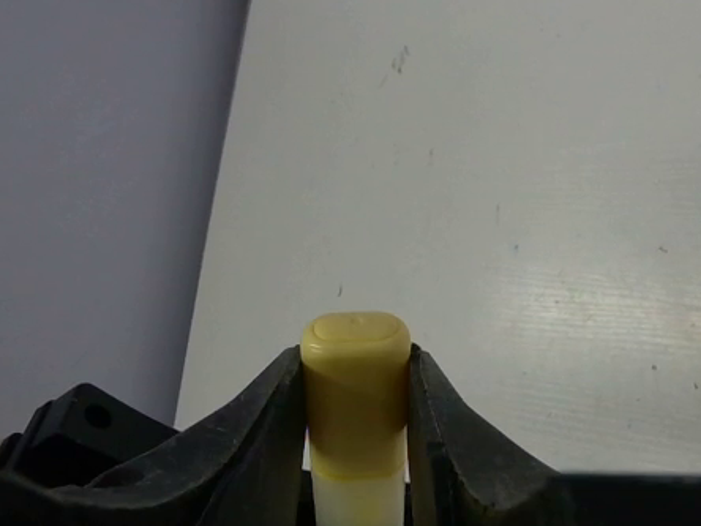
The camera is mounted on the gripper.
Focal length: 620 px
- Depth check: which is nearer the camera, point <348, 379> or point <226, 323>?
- Point <348, 379>
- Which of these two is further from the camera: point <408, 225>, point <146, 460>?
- Point <408, 225>
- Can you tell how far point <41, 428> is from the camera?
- 164 mm
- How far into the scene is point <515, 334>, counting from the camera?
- 446 mm
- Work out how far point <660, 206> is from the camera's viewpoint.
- 394 mm
